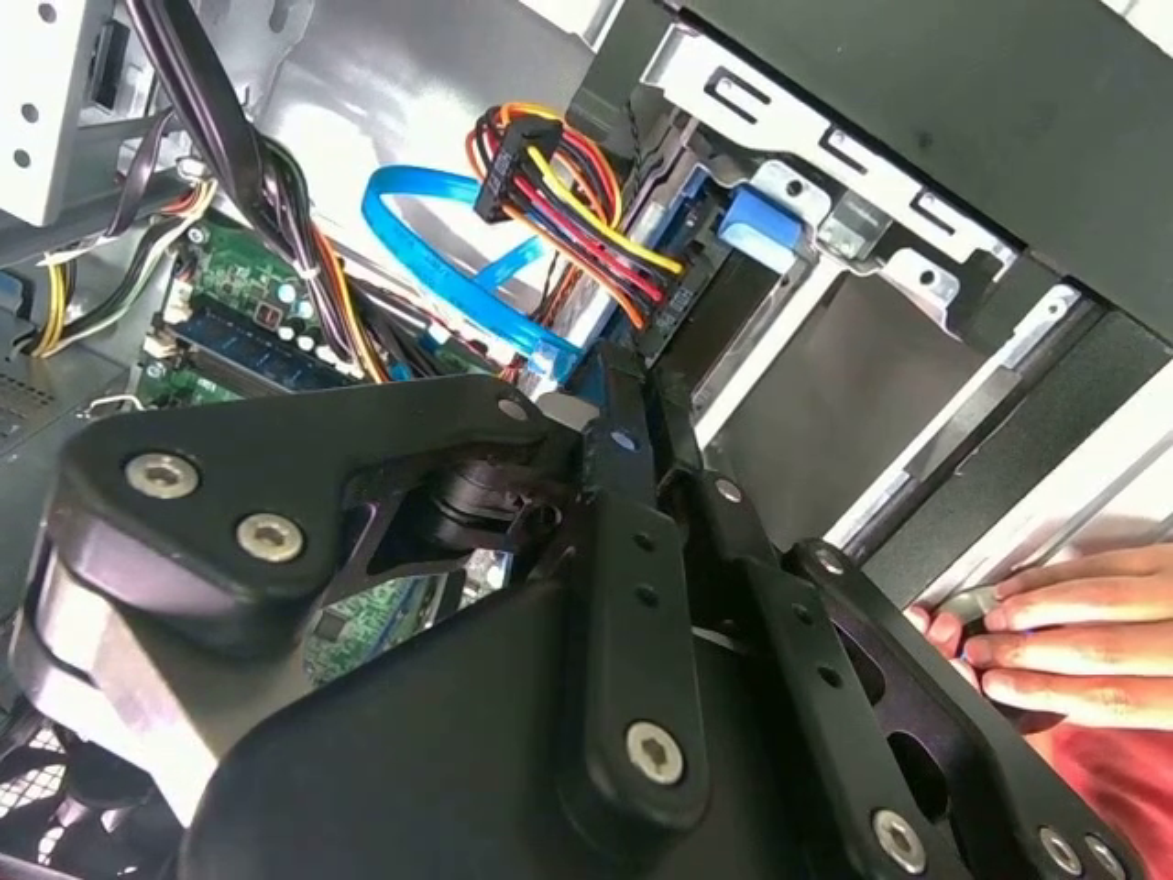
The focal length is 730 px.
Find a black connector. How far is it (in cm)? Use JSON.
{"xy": [526, 132], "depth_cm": 15.5}
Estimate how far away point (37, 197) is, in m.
0.154
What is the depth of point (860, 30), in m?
0.123
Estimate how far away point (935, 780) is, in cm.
9.3
